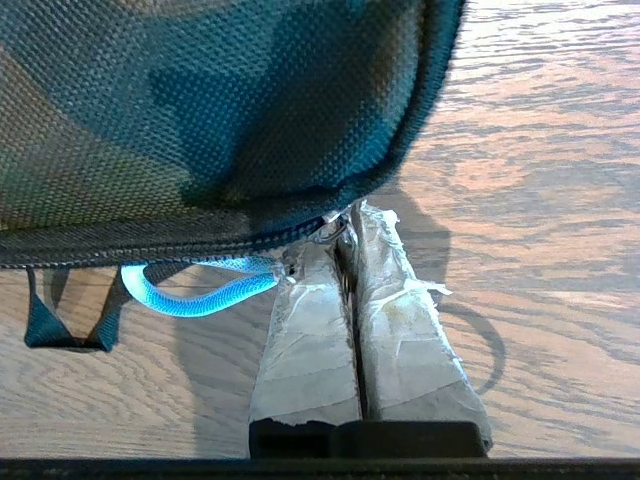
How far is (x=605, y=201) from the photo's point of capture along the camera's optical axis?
241 mm

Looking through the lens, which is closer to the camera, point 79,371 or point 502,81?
point 502,81

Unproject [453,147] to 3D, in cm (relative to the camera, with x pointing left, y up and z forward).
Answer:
(-7.2, 5.0, 23.6)

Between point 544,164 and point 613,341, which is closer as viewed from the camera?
point 544,164

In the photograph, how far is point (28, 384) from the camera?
333 mm

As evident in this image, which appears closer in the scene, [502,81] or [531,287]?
[502,81]

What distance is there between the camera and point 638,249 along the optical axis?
0.819 ft

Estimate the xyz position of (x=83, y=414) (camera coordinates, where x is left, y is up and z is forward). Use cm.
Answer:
(19.3, -14.2, 34.1)

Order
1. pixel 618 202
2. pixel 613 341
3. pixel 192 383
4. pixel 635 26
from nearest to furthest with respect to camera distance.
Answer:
pixel 635 26 → pixel 618 202 → pixel 613 341 → pixel 192 383

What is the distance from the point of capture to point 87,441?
352 mm

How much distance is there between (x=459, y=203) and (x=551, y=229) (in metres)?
0.06

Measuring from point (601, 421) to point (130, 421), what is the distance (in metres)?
0.35

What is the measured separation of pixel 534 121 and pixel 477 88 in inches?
1.37

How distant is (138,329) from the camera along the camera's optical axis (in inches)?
11.88

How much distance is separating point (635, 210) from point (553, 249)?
4.5 cm

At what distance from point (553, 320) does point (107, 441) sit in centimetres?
35.2

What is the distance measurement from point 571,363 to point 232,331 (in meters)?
0.22

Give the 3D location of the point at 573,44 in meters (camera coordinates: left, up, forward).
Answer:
(-0.123, 0.095, 0.212)

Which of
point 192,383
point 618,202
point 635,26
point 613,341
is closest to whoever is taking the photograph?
point 635,26

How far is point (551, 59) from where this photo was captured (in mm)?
216

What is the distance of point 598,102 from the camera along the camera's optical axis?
0.726 ft

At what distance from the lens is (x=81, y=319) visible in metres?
0.30

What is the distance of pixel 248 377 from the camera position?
0.31 meters
